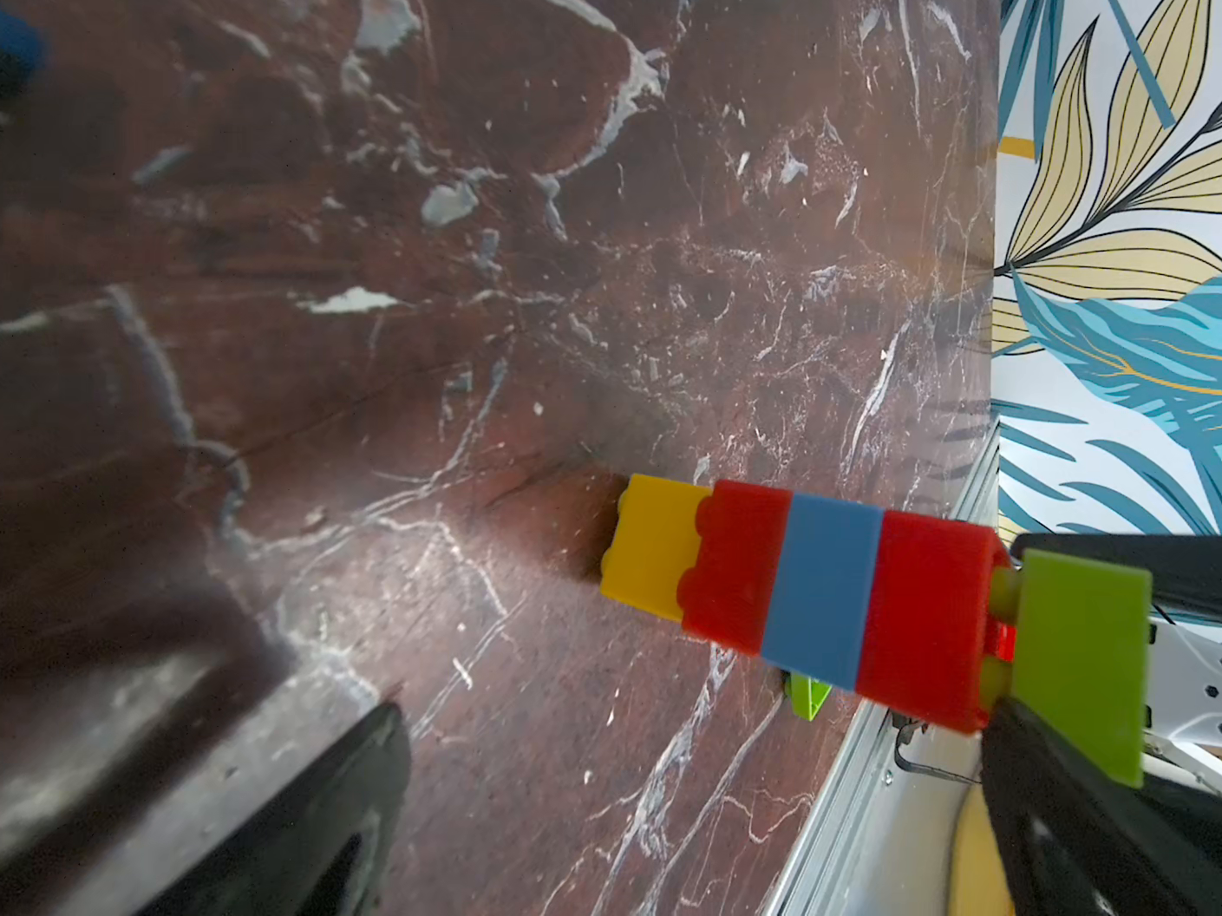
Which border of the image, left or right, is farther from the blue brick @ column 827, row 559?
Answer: Left
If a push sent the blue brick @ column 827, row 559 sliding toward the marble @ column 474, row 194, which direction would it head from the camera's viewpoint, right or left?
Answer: Left
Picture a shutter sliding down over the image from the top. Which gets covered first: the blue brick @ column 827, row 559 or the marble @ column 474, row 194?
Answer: The marble
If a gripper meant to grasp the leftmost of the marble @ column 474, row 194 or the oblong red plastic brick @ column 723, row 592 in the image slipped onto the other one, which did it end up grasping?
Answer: The oblong red plastic brick
